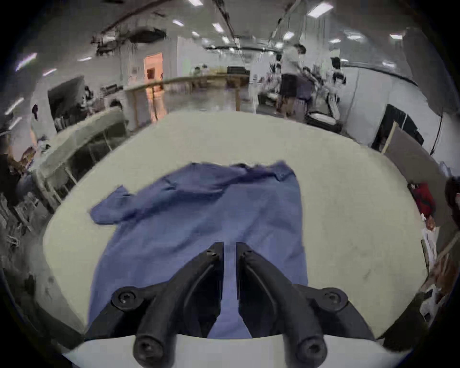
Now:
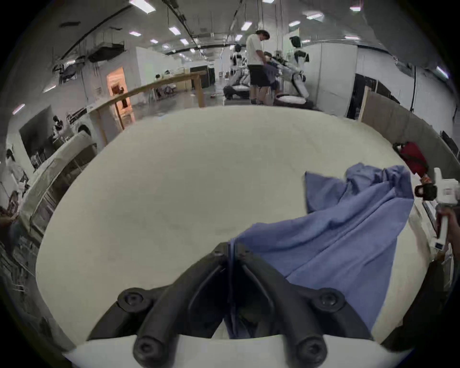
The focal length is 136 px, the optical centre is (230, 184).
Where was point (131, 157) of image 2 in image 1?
[181, 145]
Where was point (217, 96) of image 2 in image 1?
[250, 100]
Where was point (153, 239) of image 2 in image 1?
[221, 229]
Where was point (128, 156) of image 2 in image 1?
[177, 142]
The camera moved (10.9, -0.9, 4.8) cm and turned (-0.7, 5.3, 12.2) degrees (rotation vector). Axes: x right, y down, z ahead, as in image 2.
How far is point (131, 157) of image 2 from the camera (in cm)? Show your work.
Match in image 1: (181, 145)
Lens distortion: too large to triangulate
Depth ≈ 41.2 cm
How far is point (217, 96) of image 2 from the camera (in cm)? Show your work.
Match in image 1: (250, 100)
Lens distortion: too large to triangulate
Depth ≈ 358.1 cm
